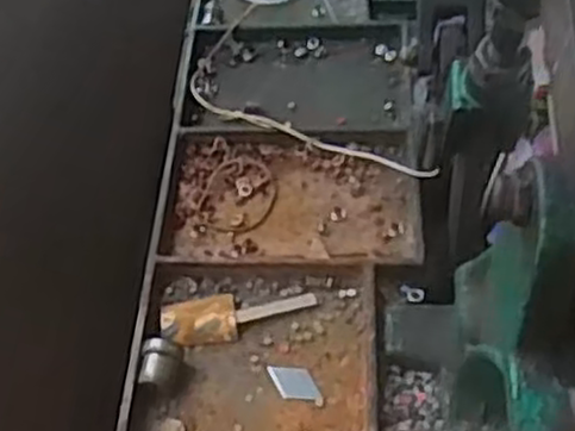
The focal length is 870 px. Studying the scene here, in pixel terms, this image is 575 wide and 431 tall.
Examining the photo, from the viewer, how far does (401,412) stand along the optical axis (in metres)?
0.435

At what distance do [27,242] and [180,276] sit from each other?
1.011 feet

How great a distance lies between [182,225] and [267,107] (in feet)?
0.380

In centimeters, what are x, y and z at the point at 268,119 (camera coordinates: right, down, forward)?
(-1.3, -6.2, 57.2)

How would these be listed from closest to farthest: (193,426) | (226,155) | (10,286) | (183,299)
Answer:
(193,426), (183,299), (226,155), (10,286)

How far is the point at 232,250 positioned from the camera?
509mm

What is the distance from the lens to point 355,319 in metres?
0.474

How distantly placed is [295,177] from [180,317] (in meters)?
0.126

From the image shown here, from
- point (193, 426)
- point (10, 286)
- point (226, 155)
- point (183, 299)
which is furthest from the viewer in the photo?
point (10, 286)

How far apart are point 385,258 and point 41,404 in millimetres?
400

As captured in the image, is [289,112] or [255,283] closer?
[255,283]

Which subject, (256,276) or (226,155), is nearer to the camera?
(256,276)

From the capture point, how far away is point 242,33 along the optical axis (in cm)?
62.2

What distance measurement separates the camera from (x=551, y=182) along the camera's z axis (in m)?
0.224

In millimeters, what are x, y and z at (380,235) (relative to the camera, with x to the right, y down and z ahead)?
(54, 12, 513)

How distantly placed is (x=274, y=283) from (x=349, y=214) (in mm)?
68

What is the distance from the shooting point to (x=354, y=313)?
47.6cm

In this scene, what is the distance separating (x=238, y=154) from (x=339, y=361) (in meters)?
0.162

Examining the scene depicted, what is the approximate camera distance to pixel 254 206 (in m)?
0.531

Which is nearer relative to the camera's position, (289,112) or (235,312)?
(235,312)

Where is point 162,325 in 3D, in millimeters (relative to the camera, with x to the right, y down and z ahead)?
(-67, 59, 465)

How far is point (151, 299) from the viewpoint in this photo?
0.475 metres

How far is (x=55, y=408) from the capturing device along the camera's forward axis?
768 millimetres
